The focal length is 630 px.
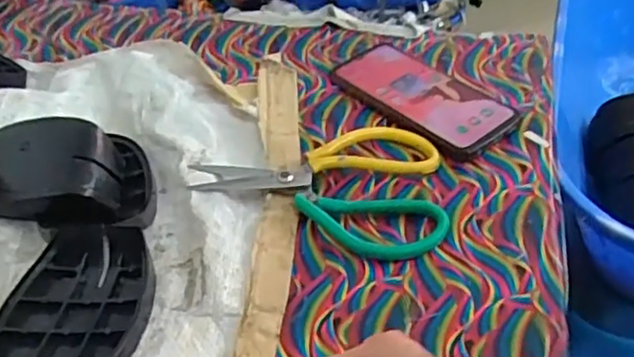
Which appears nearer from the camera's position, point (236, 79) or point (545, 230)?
point (545, 230)

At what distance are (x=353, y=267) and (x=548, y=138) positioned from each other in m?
0.21

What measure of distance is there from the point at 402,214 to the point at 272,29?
28.4cm

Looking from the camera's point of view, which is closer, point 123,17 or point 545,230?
point 545,230

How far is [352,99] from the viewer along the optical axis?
1.849 ft

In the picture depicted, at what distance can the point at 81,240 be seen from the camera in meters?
0.43

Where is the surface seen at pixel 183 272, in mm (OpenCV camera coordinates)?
(-91, 64, 433)

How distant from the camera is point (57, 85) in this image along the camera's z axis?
58.1cm

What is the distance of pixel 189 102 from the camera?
0.54 metres

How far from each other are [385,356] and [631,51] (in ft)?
2.98

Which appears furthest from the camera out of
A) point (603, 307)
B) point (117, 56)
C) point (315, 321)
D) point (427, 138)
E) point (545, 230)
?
point (603, 307)

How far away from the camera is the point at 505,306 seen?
1.318 feet

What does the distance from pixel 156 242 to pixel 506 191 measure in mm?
261

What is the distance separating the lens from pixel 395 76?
57.6 cm

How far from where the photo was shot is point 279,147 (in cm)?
50.7

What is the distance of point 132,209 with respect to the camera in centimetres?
46.2

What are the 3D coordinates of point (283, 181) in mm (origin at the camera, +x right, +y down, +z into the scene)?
(-25, 2, 471)

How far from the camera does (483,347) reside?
15.04 inches

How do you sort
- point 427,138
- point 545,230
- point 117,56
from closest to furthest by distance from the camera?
point 545,230
point 427,138
point 117,56

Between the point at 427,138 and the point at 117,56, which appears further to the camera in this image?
the point at 117,56

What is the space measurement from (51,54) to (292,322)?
0.41 metres

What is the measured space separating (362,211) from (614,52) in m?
0.71

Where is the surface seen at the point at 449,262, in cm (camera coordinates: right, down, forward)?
(9.0, 5.7, 43.2)
